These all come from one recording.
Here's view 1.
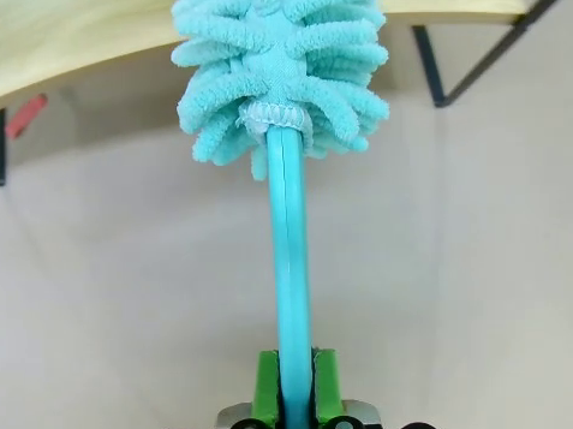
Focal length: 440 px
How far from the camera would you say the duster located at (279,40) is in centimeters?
11.9cm.
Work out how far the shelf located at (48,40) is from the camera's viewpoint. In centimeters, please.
18.7cm.
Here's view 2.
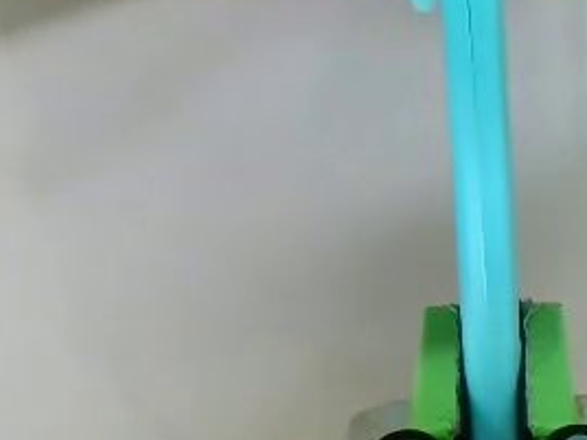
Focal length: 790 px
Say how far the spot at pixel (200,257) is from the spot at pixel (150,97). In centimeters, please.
8.4cm.
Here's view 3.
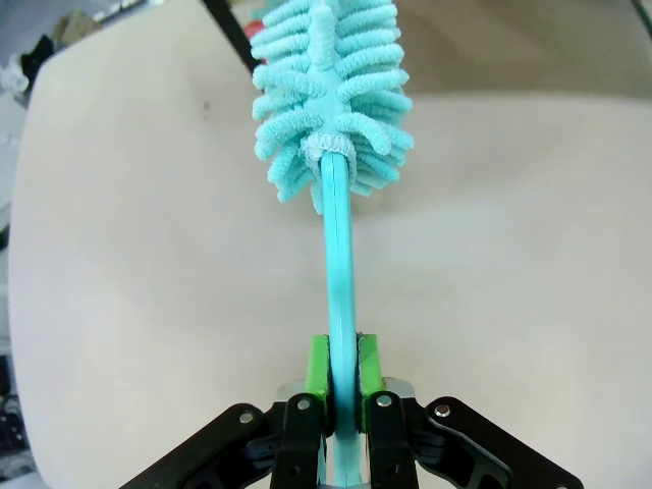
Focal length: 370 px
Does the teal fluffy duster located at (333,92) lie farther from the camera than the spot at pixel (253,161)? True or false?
False.
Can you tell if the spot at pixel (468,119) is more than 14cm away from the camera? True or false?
True.
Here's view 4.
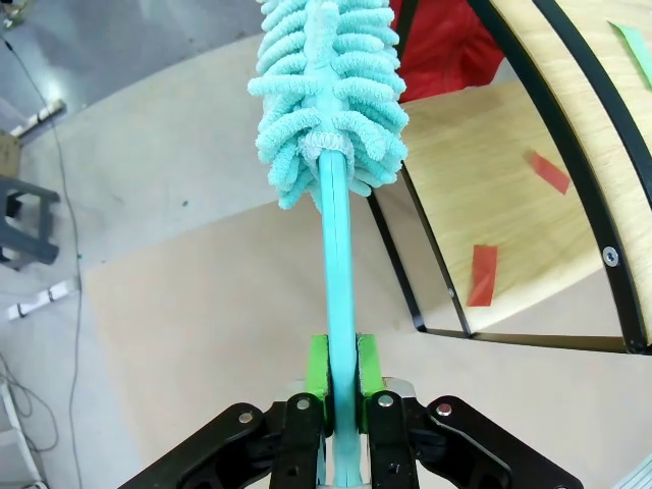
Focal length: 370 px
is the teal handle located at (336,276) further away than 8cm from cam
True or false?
True.
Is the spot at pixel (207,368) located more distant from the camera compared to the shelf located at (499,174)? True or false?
True.
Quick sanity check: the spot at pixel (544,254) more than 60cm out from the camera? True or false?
False.
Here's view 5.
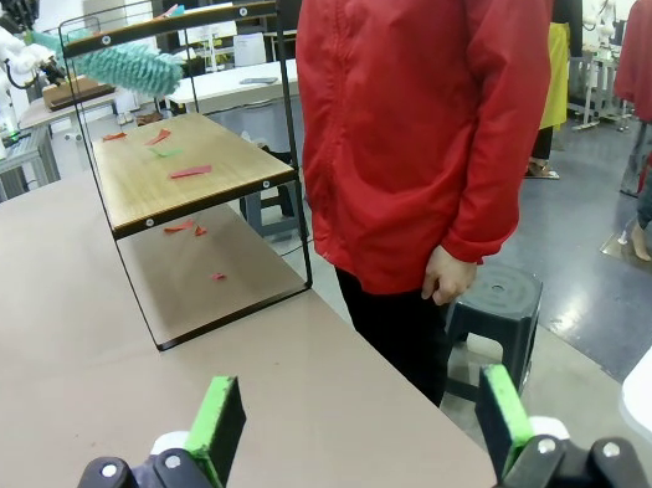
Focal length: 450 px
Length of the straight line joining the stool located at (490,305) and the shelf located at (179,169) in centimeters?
95.9cm.
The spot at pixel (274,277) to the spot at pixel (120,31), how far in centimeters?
37.2cm.
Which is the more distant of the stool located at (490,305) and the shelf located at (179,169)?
The stool.
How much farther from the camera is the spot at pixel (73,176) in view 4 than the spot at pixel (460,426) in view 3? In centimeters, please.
130.9cm.
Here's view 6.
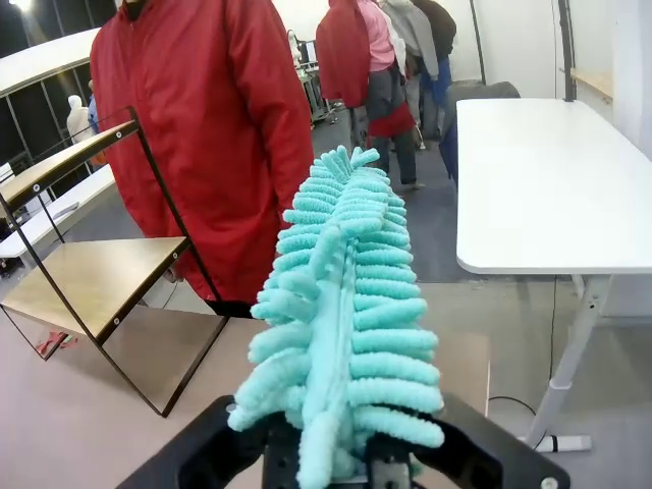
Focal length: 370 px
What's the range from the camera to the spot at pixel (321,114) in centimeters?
517.5cm.
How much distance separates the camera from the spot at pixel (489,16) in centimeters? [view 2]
11.4cm.
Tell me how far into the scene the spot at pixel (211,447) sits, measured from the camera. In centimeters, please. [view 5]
10.4cm.
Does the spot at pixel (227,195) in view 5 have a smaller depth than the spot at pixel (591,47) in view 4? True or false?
False.
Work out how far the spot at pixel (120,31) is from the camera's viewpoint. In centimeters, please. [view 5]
32.8cm.
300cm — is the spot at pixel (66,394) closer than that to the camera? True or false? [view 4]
True.
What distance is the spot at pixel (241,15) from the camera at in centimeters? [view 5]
37.8cm.
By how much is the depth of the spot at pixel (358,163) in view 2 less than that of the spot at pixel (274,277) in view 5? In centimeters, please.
22.3cm.
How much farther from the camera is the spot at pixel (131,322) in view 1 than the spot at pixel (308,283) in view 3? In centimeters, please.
5.7cm.
